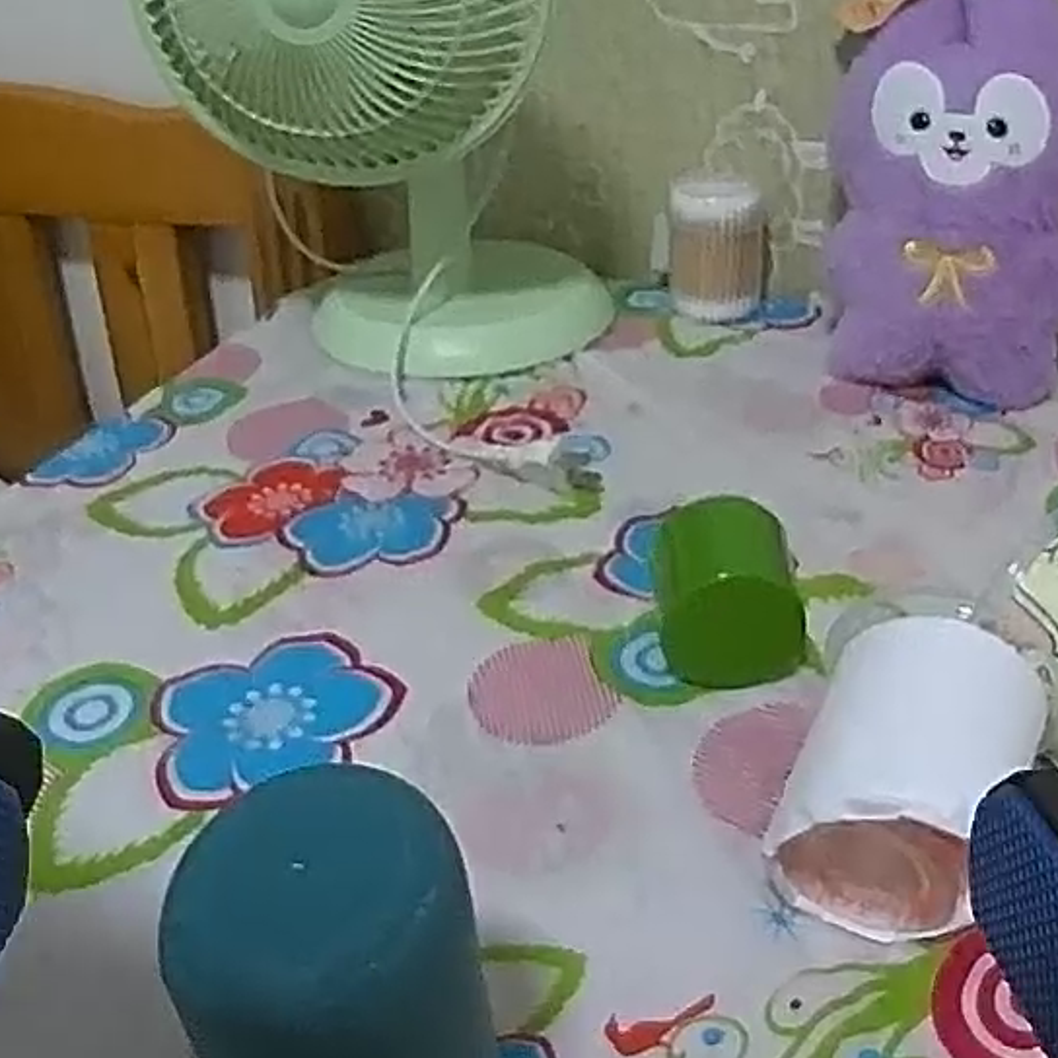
If a grayscale depth render shows close things white and distant things black, which would be whiter, the teal cup at column 335, row 1016 or the green desk fan? the teal cup
Compared with the right side of the image, does the left side show more or less of the cotton-swab jar? less
To help someone find the purple plush, should I tell them to look right of the teal cup at column 335, row 1016 in the image? yes
Hit the purple plush sideways toward the farthest side edge of the frame. Which way is that, left or right? left
Zoomed in at the bottom of this image and scrolling up, which of the white cup at column 905, row 763 or the purple plush comes into view first? the white cup
If only a small patch of counter is free, is the purple plush the better one to put there rather than the teal cup at column 335, row 1016? no
